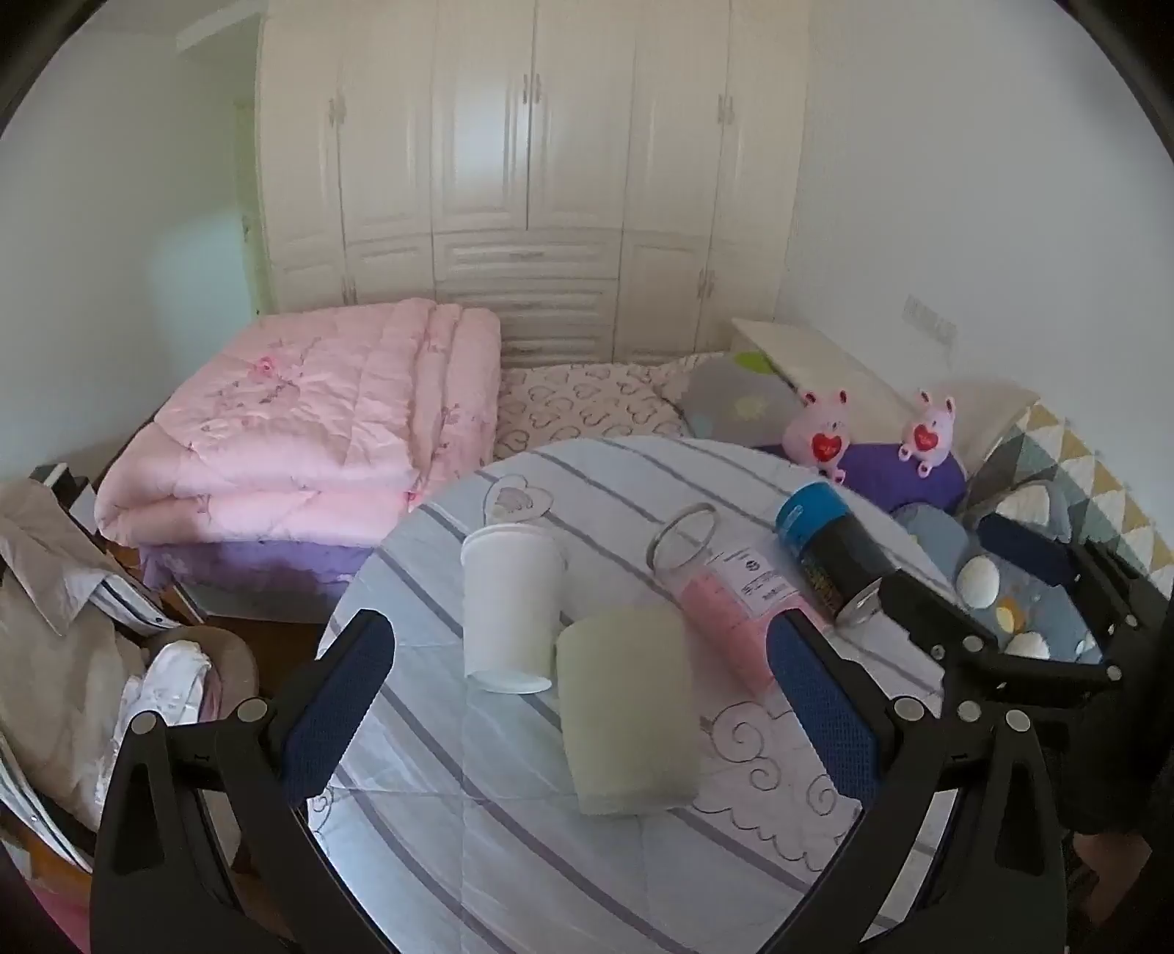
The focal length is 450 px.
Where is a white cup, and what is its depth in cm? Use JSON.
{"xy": [511, 610], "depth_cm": 24.9}
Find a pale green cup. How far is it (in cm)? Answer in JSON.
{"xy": [624, 709], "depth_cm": 19.6}
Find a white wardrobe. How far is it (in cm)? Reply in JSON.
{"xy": [514, 162], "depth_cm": 143.7}
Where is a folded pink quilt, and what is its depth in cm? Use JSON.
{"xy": [316, 426], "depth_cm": 76.2}
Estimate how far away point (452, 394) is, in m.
1.006
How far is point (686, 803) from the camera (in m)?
0.179
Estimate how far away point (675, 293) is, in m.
1.852
